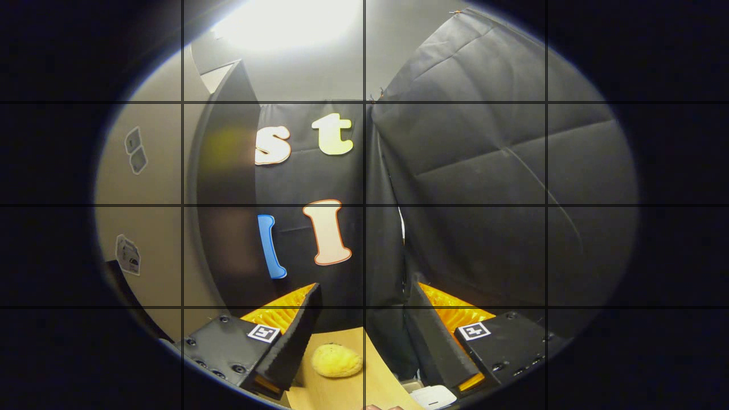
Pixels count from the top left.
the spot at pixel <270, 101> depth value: 72.9 cm
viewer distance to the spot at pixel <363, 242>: 81.3 cm
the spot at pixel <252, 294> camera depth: 34.7 cm
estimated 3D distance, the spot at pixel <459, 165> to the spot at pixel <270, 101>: 98.1 cm
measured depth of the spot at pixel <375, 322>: 76.5 cm
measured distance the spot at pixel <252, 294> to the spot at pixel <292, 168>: 58.2 cm
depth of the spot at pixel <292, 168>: 72.4 cm
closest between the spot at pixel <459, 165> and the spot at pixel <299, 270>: the spot at pixel <459, 165>
